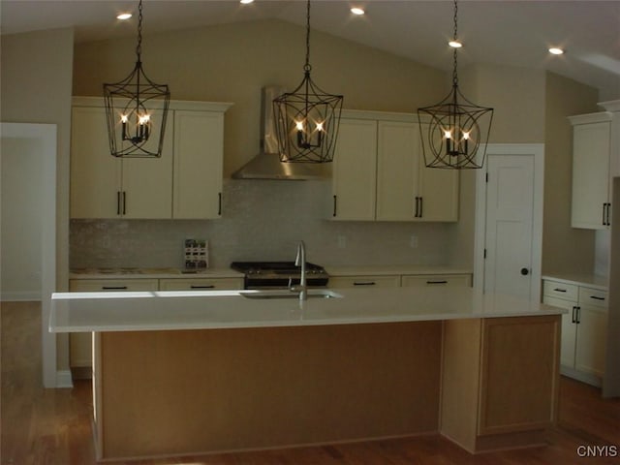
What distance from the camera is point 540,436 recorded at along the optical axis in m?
4.80

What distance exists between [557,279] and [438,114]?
194 cm

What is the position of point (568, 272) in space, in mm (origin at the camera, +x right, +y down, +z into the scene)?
(2391, 372, 6938)

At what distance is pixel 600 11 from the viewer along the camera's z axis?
5.17 meters

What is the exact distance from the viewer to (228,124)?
6.89m

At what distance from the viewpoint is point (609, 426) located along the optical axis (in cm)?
520

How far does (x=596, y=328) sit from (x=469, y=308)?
2150 mm

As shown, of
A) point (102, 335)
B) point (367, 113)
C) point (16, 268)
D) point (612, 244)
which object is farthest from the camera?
point (16, 268)

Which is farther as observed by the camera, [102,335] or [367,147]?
[367,147]

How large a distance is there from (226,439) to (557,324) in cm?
218

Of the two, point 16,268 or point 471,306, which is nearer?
point 471,306

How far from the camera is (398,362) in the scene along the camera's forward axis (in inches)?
190

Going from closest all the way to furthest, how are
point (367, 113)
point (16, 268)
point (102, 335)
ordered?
point (102, 335) < point (367, 113) < point (16, 268)

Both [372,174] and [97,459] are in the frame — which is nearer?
[97,459]

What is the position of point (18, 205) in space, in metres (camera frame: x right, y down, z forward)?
(-4.15, -0.38, 10.68)

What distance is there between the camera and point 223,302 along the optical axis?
4516mm

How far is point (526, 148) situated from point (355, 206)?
1652 mm

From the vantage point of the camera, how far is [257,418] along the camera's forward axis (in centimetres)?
454

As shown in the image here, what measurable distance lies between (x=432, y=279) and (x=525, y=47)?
2215 mm

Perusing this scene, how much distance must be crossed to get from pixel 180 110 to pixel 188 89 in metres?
0.45

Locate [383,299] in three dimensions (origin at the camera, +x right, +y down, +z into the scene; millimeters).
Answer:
(464, 427, 4750)

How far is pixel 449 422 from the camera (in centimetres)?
484

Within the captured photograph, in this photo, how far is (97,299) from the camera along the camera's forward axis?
446cm
